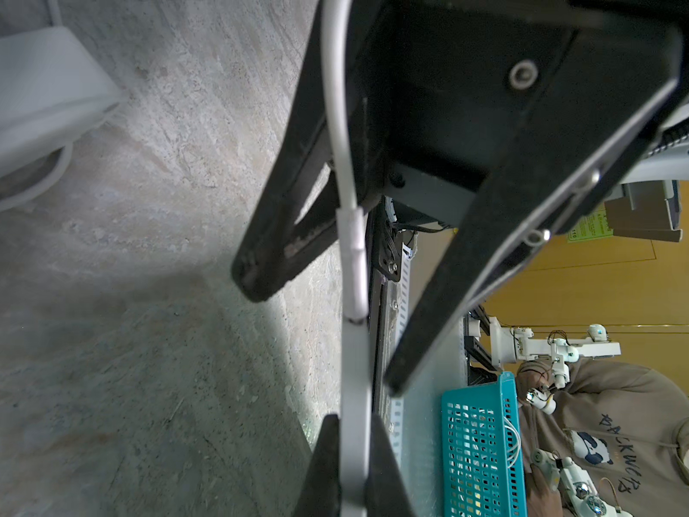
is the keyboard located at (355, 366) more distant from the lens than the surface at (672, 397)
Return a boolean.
false

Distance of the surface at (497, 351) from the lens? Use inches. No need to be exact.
33

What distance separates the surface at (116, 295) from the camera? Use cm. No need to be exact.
14

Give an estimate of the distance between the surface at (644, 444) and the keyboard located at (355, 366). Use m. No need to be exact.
1.01

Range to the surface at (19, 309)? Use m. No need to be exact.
0.12

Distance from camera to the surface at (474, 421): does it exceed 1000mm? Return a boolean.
false

